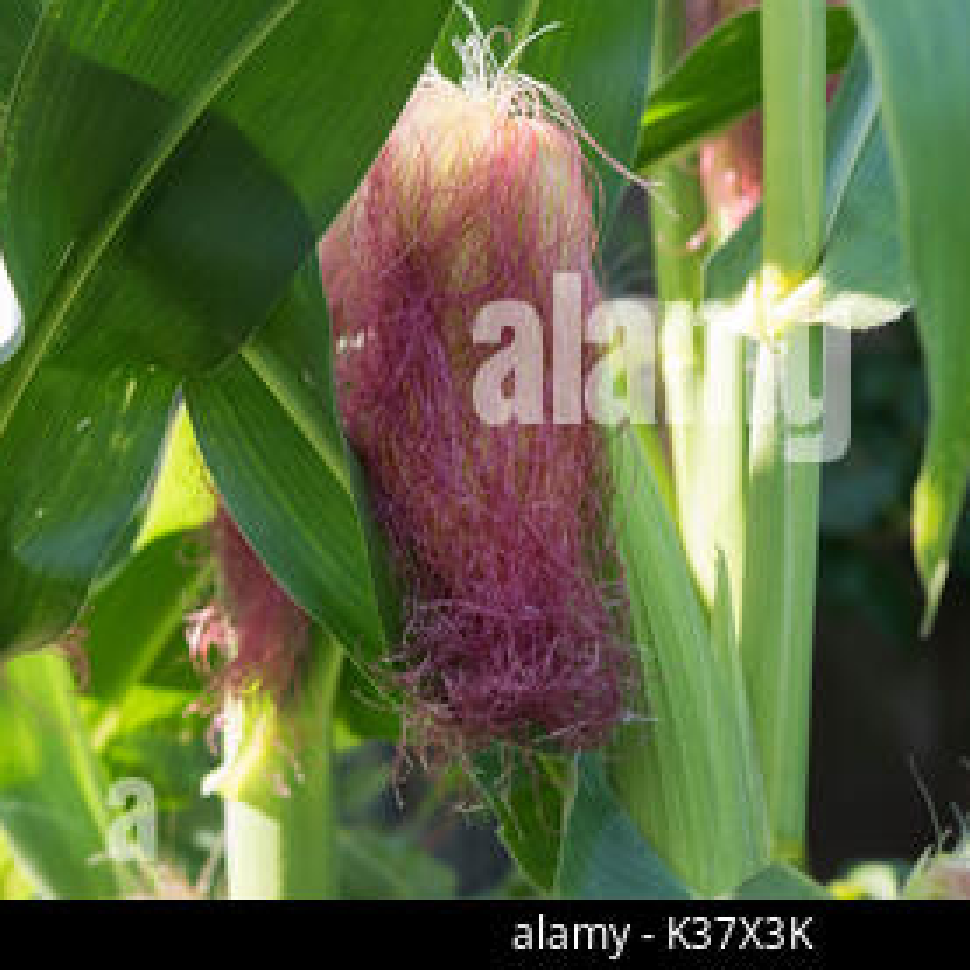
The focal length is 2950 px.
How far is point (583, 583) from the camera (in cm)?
58.7
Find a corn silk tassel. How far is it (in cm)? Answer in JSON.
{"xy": [435, 428], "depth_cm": 57.4}
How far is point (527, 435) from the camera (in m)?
0.574
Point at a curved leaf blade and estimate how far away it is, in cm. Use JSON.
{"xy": [299, 474], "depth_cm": 59.3}
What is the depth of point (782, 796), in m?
0.625
